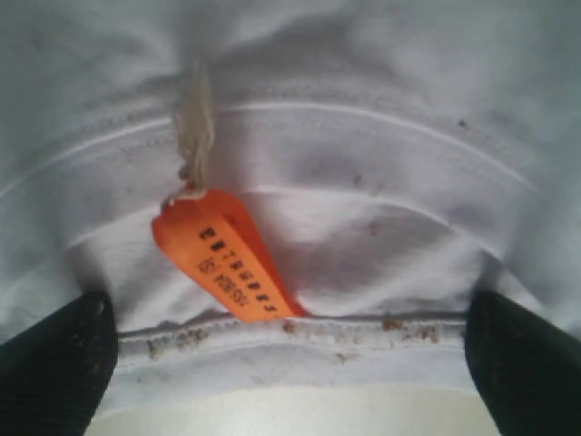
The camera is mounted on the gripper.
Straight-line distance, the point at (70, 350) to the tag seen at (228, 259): 40mm.
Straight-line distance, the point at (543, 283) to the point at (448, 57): 63mm.
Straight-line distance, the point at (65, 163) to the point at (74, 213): 12mm.
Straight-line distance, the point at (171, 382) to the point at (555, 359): 98mm.
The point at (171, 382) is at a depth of 130mm.
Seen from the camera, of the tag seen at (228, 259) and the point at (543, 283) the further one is the point at (543, 283).
